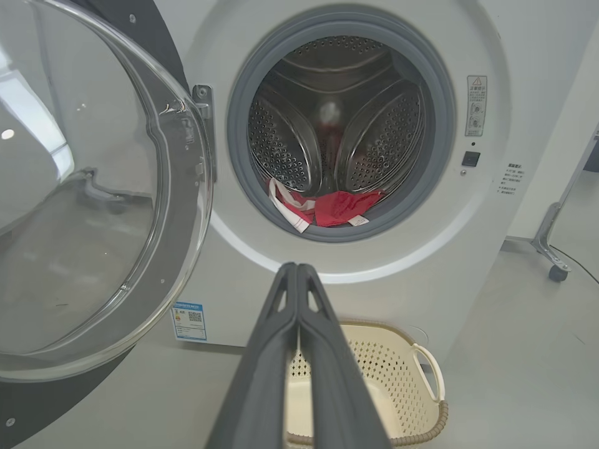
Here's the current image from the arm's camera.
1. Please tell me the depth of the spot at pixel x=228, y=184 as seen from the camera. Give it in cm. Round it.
45 cm
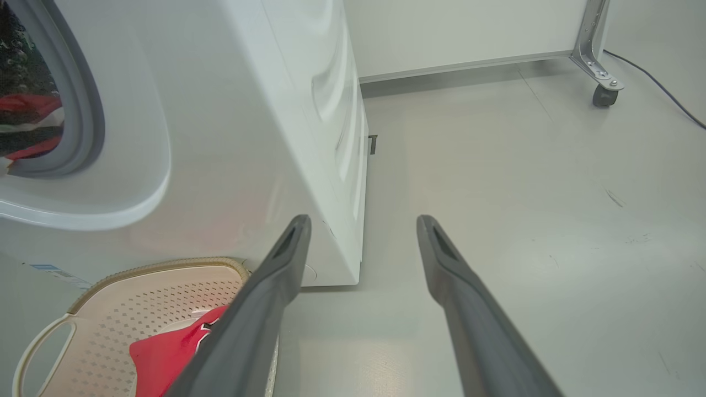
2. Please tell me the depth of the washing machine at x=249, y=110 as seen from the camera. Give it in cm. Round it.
17 cm
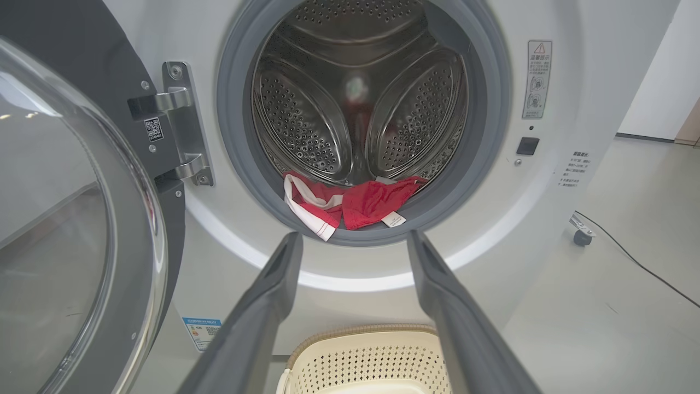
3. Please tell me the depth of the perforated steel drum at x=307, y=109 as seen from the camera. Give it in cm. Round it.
56 cm
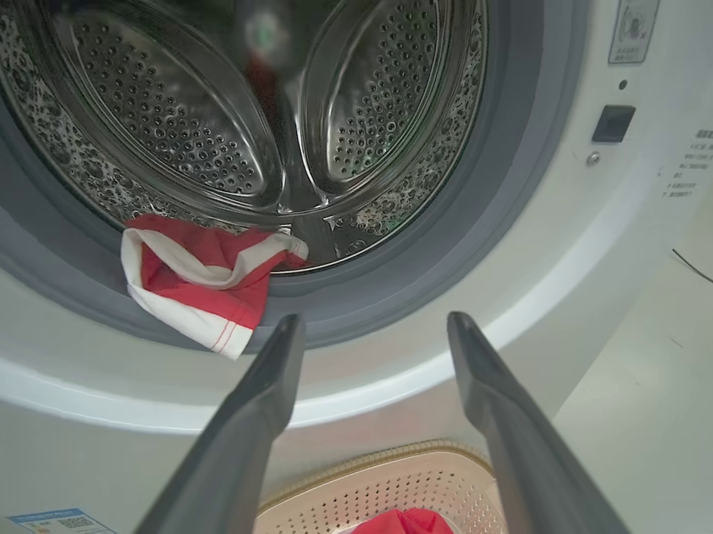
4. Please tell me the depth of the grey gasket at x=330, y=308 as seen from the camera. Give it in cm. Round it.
26 cm
